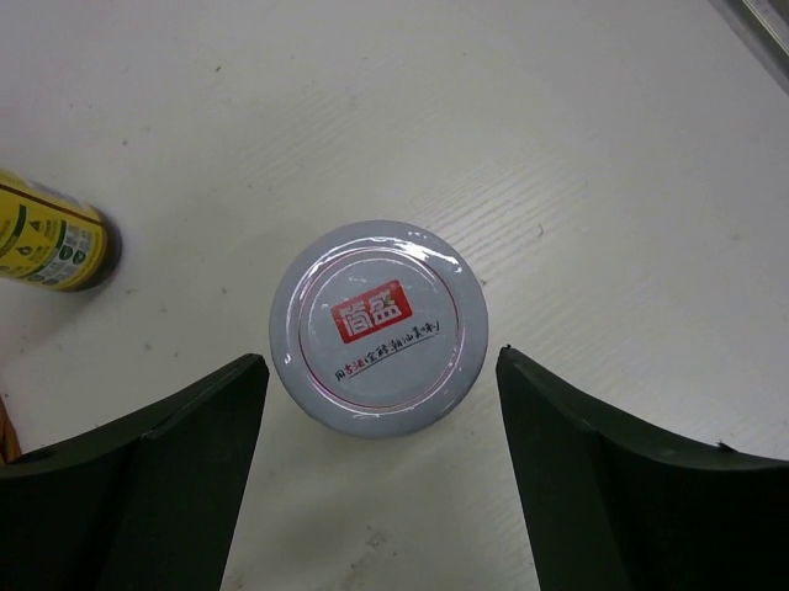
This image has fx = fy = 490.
**Question:** Left of the end effector or right of it, where's the yellow-labelled bottle?
(A) right
(B) left
**Answer:** B

**Question:** Would a 5 centimetres advance of the TCP along its approach vector fall short of the yellow-labelled bottle?
(A) No
(B) Yes
**Answer:** B

**Question:** Give the straight-line distance between the grey-lidded jar and the tool tip.
**Answer:** 1.9 centimetres

